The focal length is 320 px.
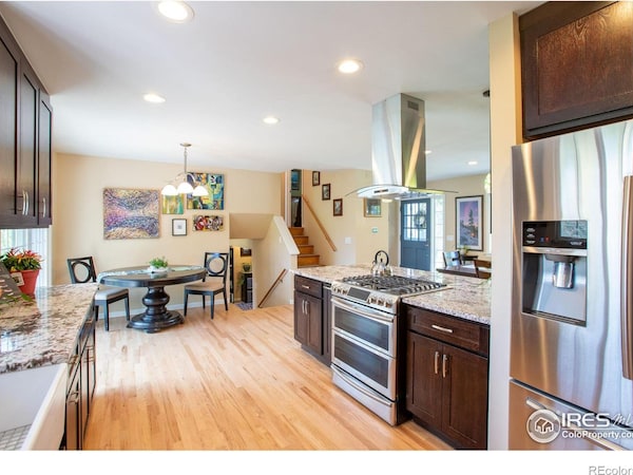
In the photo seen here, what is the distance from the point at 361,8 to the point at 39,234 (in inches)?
187

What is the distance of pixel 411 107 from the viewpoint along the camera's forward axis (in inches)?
104

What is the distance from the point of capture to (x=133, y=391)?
2700mm

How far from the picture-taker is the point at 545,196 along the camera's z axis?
1399 mm

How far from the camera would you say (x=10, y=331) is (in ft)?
5.10

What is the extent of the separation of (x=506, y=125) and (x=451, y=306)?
1.05m

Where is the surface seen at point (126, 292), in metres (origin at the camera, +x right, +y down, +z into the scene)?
(-2.61, 0.76, 4.42)

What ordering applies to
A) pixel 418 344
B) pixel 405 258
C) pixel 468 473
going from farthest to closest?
pixel 405 258, pixel 418 344, pixel 468 473

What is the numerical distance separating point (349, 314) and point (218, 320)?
277 cm

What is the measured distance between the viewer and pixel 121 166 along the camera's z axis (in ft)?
16.5

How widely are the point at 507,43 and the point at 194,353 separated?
3689 millimetres

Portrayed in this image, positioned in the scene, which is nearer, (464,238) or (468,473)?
(468,473)

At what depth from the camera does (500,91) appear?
5.44 ft

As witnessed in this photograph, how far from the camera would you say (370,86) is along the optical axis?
7.89ft

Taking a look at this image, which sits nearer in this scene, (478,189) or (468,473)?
(468,473)

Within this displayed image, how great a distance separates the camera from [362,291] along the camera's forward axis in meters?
2.41

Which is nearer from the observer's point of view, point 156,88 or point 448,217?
point 156,88

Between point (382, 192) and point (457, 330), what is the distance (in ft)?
4.12

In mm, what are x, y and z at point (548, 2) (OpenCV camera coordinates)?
(1091, -1105, 1504)

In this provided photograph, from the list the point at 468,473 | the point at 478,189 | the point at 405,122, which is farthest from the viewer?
the point at 478,189

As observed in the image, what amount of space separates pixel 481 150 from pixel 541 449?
3829 millimetres

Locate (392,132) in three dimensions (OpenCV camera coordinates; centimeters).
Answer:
(63, -87, 265)

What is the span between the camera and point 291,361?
10.6 feet
